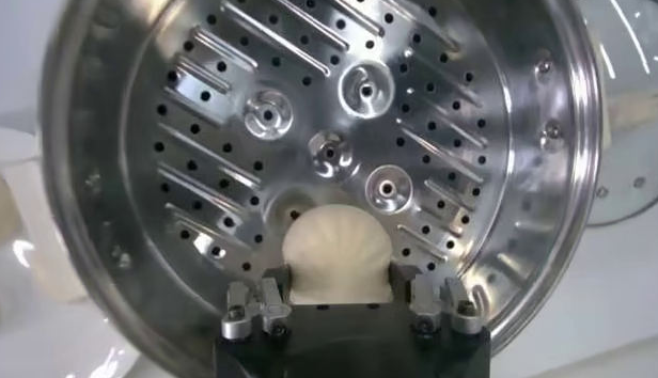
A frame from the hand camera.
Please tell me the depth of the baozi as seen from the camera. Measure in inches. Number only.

9.1

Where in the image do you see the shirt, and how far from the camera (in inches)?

can't see any shirt

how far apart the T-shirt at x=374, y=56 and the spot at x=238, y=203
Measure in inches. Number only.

not in this picture

